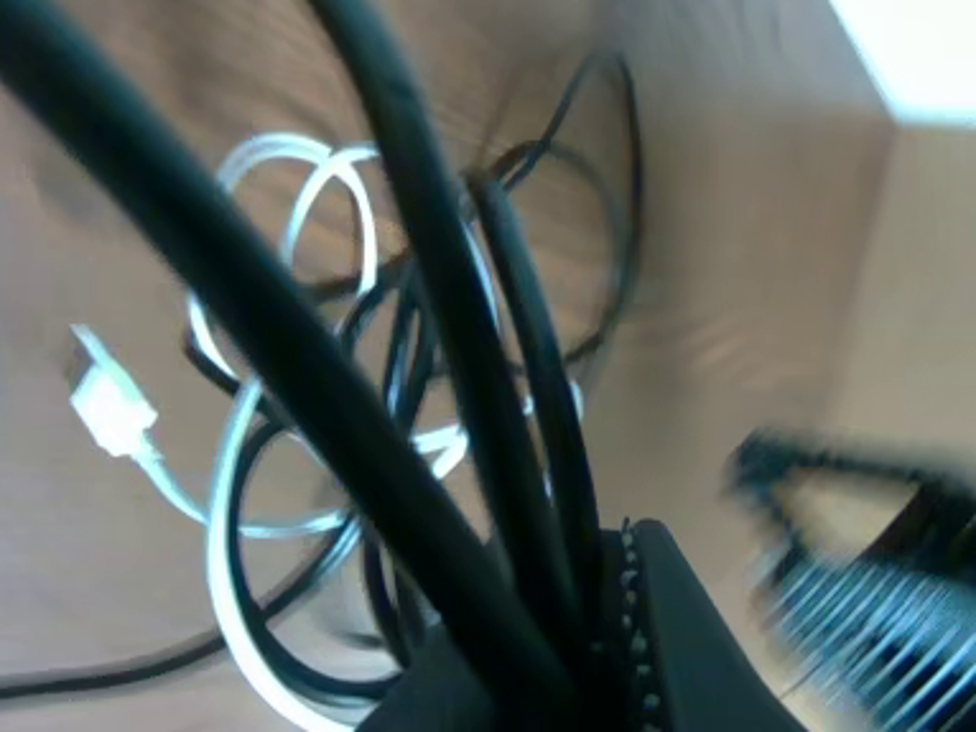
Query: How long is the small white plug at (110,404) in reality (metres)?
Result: 0.039 m
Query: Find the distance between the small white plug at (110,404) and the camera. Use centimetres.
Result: 26.1 cm
